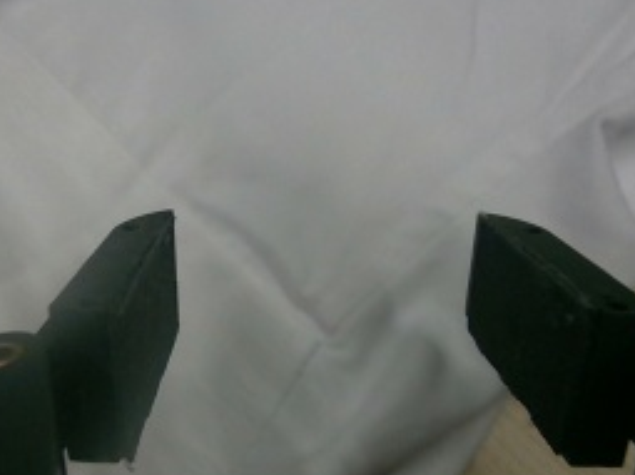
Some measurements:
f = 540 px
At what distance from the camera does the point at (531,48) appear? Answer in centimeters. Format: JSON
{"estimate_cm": 21.1}
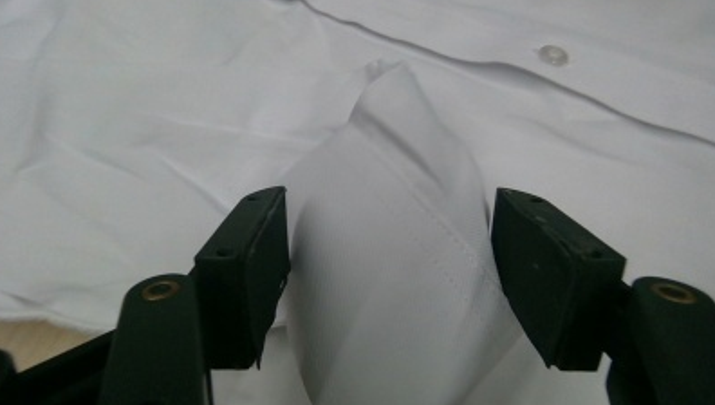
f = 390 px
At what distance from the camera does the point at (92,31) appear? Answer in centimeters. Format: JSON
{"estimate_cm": 18.9}
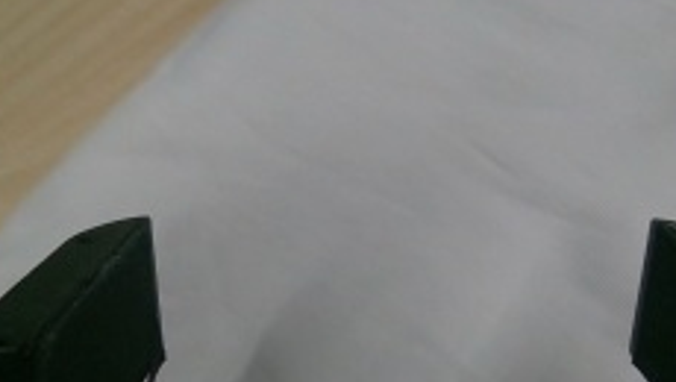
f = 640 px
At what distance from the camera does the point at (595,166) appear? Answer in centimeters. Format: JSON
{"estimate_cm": 15.8}
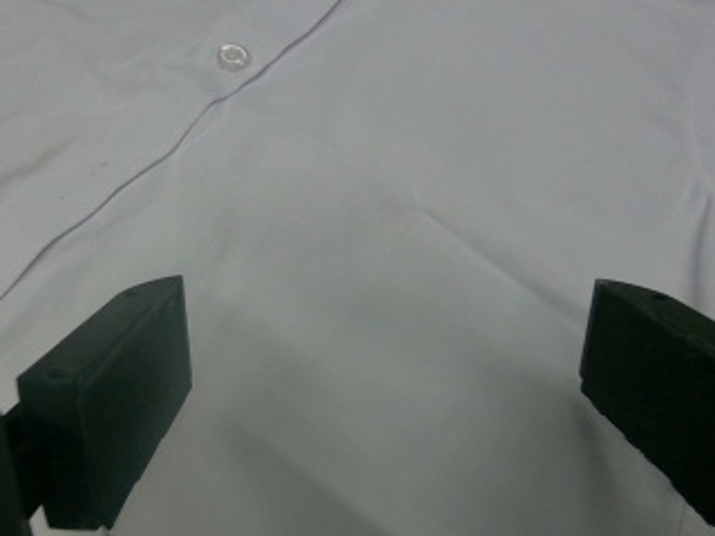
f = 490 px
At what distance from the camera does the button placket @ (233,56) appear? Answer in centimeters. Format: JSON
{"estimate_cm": 17.4}
